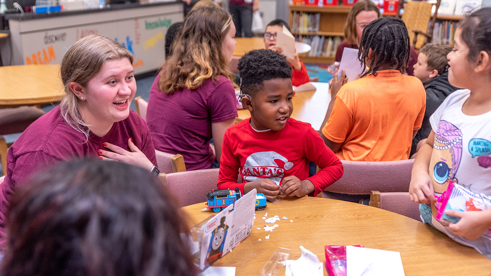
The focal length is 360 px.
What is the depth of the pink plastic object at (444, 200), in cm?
102.1
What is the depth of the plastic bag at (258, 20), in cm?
622.7
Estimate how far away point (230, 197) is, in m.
1.238
